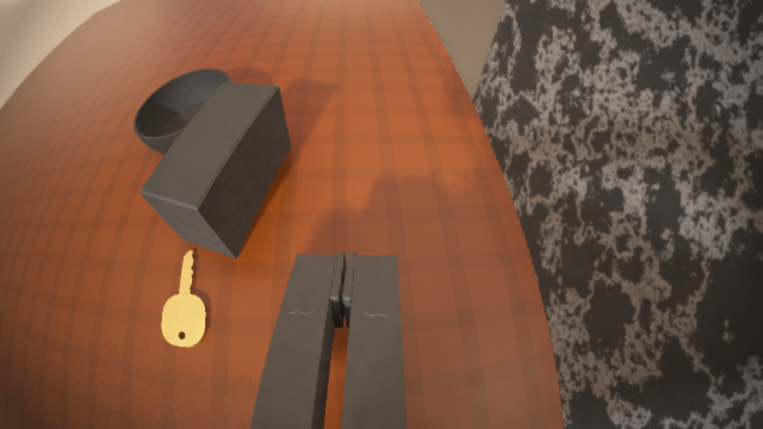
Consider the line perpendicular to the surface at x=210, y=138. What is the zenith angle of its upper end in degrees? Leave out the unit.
0
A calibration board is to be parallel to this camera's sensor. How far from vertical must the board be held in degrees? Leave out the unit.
58
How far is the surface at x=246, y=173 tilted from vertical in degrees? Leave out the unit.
0
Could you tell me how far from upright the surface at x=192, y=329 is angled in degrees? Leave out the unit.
90
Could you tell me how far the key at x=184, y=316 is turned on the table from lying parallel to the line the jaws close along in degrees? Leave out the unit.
82
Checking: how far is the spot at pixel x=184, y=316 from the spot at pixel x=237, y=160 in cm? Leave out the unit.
7.7
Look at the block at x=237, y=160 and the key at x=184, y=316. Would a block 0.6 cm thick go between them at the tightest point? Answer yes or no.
No
